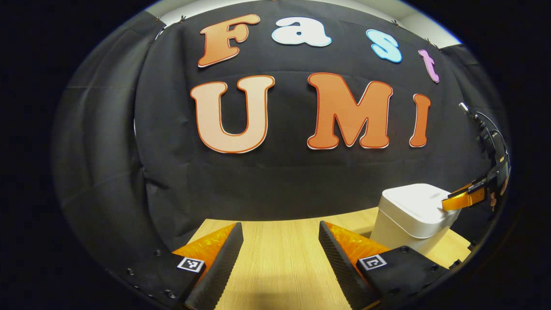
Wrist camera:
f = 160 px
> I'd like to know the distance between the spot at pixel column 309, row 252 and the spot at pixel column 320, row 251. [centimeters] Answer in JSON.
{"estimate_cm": 4.3}
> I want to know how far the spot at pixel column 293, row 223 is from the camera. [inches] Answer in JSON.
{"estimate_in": 24.6}
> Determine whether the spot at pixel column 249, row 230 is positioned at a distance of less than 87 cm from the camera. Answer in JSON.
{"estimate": true}
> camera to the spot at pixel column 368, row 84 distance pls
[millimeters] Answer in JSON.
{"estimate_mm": 450}
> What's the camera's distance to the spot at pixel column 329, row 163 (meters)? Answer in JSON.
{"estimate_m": 0.544}
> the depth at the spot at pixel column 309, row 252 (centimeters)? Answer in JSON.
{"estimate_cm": 44.6}
